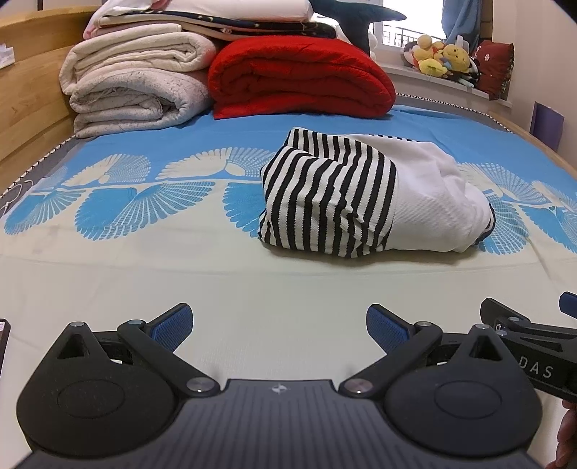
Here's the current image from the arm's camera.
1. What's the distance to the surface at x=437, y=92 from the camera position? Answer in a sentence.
The surface at x=437, y=92 appears at a camera distance of 1063 mm.
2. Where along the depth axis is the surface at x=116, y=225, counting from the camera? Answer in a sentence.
The surface at x=116, y=225 is at a depth of 374 mm.
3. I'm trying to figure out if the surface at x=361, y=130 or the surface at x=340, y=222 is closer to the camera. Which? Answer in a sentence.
In the depth comparison of the surface at x=361, y=130 and the surface at x=340, y=222, the closer one is the surface at x=340, y=222.
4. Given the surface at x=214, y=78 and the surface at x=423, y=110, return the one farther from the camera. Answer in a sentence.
Between the surface at x=423, y=110 and the surface at x=214, y=78, the one that lies farther from the camera is the surface at x=423, y=110.
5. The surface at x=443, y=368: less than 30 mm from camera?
no
